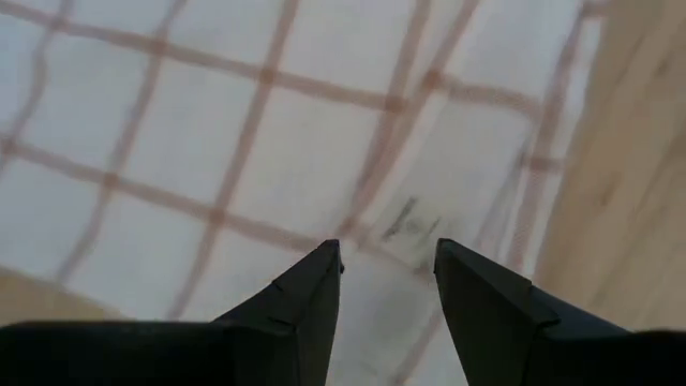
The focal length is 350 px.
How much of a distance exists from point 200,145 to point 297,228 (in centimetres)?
6.0

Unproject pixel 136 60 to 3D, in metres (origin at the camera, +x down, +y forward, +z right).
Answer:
(-0.065, 0.166, -0.101)

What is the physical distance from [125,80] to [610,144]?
21.4 cm

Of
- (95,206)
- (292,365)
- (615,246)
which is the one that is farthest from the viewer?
(95,206)

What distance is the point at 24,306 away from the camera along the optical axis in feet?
0.540

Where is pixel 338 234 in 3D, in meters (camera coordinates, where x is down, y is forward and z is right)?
(0.016, 0.145, -0.003)

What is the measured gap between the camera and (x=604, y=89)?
135mm

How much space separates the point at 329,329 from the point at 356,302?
0.057 metres

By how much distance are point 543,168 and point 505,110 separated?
0.090 ft

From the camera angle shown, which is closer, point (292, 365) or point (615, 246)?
point (292, 365)

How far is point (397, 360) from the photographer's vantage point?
0.450 ft

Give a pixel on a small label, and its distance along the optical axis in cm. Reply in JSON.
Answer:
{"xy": [405, 223], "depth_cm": 14.1}

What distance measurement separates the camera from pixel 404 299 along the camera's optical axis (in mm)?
139

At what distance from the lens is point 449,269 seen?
9.1 cm

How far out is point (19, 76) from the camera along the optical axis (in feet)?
0.571

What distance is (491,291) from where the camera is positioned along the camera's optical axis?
7.0 cm

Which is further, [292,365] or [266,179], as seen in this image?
[266,179]

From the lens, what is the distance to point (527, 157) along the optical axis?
13.7 cm
